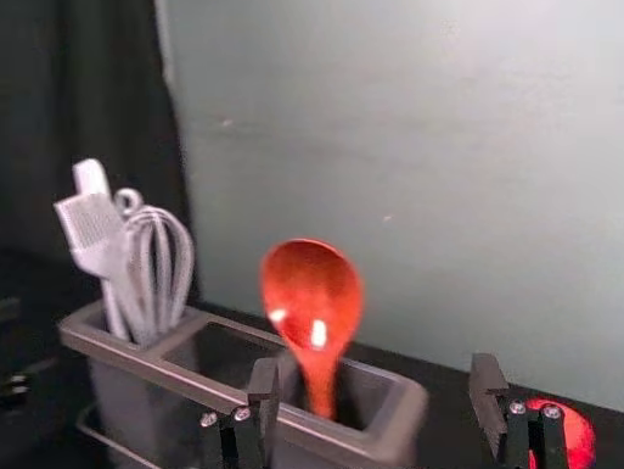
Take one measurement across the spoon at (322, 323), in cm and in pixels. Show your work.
Real span ~ 5.0 cm
Endpoints: (285, 341), (362, 305)
Apparent span = sqrt((362 - 285)**2 + (341 - 305)**2) = 85 px
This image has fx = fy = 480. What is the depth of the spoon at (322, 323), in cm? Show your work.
Depth = focal length * real span / apparent span = 480 * 5.0 / 85 = 28.2 cm
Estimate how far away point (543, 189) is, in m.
0.724
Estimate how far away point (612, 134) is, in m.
0.666
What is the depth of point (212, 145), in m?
0.938
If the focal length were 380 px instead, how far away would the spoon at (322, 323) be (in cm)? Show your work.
Depth = focal length * real span / apparent span = 380 * 5.0 / 85 = 22.4 cm
